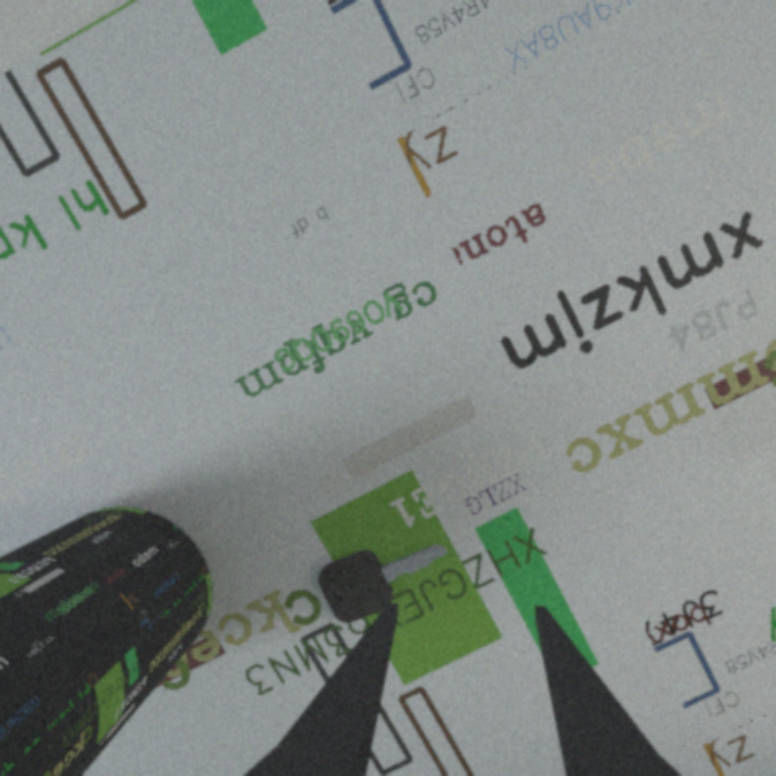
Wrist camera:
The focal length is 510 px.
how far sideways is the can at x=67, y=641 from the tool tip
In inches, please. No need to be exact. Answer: Roughly 4 in left for the can at x=67, y=641.
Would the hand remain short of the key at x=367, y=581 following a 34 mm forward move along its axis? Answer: Yes
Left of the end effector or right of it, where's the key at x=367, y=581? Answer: The answer is left.
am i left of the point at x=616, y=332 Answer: Yes
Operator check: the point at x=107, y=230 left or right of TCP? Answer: Should be left.
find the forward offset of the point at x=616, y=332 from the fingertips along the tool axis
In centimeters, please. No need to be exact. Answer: 8 cm forward.
